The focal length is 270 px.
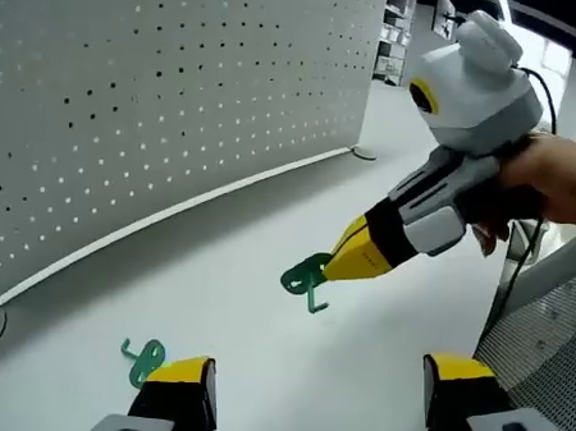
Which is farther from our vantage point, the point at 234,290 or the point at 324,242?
the point at 324,242

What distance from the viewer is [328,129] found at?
47.0 cm

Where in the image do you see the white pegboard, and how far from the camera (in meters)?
(136, 95), 0.233 meters

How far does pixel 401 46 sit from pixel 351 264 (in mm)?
4733

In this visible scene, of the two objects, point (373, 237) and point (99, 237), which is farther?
point (99, 237)

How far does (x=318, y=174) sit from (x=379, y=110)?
62.5cm

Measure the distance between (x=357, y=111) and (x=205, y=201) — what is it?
0.338 meters

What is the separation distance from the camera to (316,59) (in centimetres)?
36.3

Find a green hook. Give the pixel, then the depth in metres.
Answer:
(307, 282), 0.190 metres

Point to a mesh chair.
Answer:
(571, 339)

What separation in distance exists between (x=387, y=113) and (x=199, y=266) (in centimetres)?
87.4

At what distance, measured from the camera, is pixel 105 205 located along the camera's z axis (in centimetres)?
26.5

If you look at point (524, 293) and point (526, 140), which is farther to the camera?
point (524, 293)

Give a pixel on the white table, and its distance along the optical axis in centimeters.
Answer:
(289, 390), 17.4 centimeters

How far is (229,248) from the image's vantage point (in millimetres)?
296

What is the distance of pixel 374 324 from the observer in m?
0.224

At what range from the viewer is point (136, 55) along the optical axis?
0.683 ft

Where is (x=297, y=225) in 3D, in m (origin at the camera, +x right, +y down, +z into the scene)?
(0.012, 0.013, 0.334)

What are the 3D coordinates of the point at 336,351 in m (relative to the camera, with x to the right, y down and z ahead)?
(0.038, 0.112, 0.203)

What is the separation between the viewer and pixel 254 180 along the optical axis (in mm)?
417

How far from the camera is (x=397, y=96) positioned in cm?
127.3
